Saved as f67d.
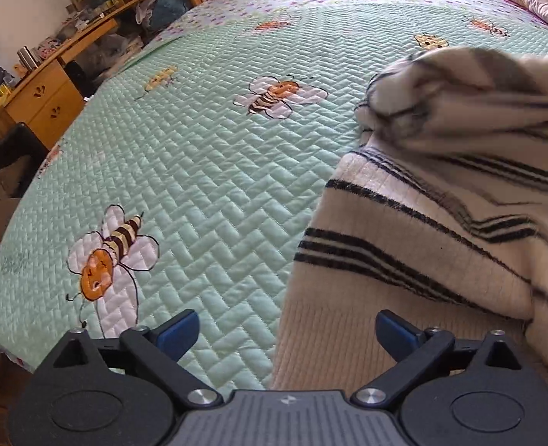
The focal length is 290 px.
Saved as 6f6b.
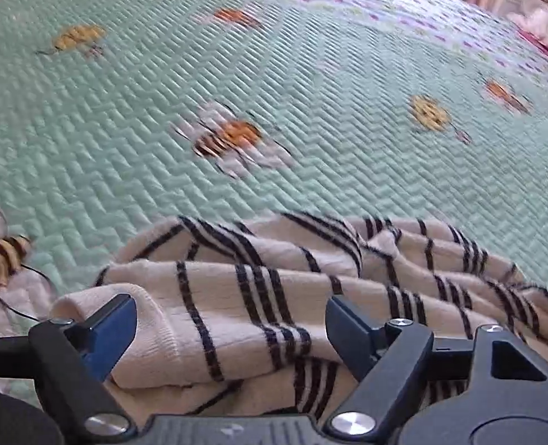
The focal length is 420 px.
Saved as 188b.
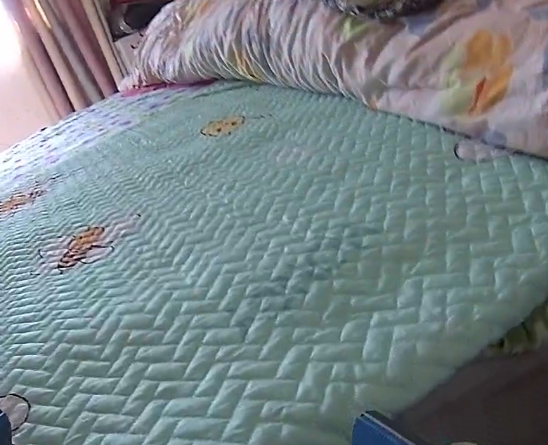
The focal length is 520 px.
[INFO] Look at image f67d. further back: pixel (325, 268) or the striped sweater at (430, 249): Pixel (325, 268)
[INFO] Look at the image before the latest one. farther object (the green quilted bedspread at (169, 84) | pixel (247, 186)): The green quilted bedspread at (169, 84)
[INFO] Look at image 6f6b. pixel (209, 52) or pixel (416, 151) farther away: Pixel (209, 52)
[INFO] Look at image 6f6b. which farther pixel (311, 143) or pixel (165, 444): Pixel (311, 143)
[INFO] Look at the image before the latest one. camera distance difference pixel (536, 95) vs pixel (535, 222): 36 centimeters
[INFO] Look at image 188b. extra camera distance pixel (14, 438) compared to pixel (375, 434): 18 centimeters
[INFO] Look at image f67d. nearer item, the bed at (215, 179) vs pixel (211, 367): Pixel (211, 367)
